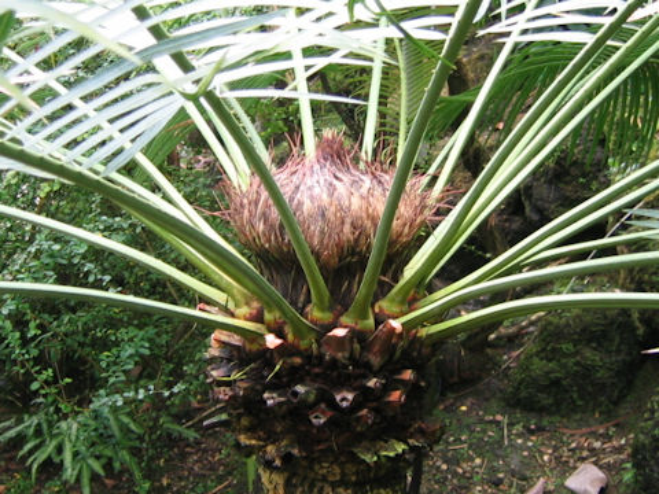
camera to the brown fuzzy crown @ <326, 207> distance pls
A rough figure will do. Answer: 162 centimeters
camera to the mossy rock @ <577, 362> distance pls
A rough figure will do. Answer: 293 centimeters
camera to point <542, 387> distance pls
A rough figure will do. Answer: 295 centimeters
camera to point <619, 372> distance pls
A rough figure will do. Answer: 289 centimeters
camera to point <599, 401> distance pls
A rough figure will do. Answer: 289 centimeters
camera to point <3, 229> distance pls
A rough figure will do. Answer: 262 centimeters
